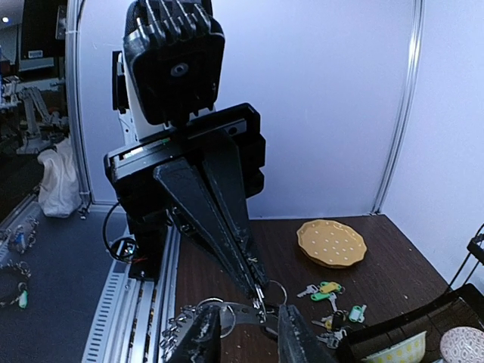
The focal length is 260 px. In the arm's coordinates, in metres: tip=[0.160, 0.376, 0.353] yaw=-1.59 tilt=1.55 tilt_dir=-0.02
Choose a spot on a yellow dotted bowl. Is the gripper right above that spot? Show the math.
Yellow dotted bowl: at (409, 351)
Going straight down, the gripper lands: below the image
Error right in the image ≈ 0.260 m
Error up in the image ≈ 0.074 m
Image right, in the arm's axes = (cos(yaw), sin(yaw)) = (cos(-1.59), sin(-1.59)) = (-0.019, -1.000)
Image up, in the arm's axes = (-sin(yaw), cos(yaw)) = (1.000, -0.019)
Move = error right * image right + error up * image up = 0.260 * (-0.019, -1.000) + 0.074 * (1.000, -0.019) = (0.069, -0.261) m
New position = tip + move = (0.160, 0.376) + (0.069, -0.261) = (0.229, 0.115) m
Distance to move = sqrt(0.069^2 + (-0.261)^2) = 0.270 m
Lined up (within 0.02 m)? 0.270 >= 0.02, so no
